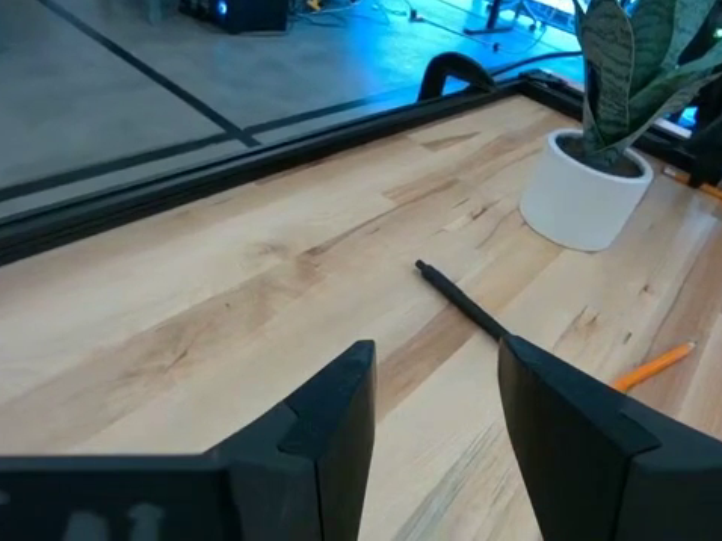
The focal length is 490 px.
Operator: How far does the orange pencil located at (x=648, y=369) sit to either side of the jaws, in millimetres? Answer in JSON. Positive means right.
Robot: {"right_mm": 170}
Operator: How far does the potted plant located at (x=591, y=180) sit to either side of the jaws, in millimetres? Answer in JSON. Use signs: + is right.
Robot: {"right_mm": 155}
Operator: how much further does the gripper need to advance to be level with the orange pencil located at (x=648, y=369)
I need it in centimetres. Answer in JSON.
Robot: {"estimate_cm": 20.1}
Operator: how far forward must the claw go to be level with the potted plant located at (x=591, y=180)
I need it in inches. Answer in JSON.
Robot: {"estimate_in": 12.2}
